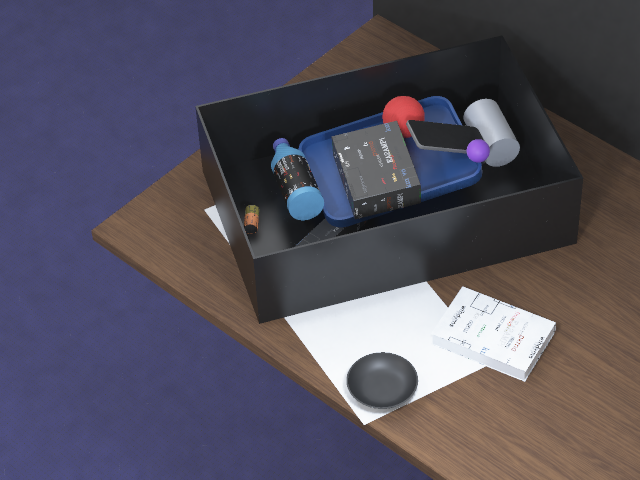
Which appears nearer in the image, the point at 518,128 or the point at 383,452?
the point at 518,128

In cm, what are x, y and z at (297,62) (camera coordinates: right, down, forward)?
(-6.2, -48.8, 514.0)

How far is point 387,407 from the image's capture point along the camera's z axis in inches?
123.18

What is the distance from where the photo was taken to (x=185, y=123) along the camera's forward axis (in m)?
4.99

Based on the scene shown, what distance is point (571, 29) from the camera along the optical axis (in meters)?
3.46

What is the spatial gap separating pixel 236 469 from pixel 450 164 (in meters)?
1.10

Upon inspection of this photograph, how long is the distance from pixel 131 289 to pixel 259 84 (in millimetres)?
791

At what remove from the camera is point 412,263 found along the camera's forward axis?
3302 mm

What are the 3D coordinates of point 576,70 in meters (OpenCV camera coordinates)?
(0.482, -0.318, 3.513)

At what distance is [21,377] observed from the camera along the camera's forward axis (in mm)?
4418

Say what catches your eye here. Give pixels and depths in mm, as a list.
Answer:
- bottle (296,181): 3365 mm
- bowl (382,380): 3194 mm

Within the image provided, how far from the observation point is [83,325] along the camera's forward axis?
178.00 inches

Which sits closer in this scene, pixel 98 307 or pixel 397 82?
pixel 397 82

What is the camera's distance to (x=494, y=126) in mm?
3473

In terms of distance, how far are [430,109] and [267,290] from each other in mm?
540

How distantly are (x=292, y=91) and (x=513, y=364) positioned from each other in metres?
0.69

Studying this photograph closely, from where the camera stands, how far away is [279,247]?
3.41 meters

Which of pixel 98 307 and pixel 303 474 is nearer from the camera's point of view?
pixel 303 474
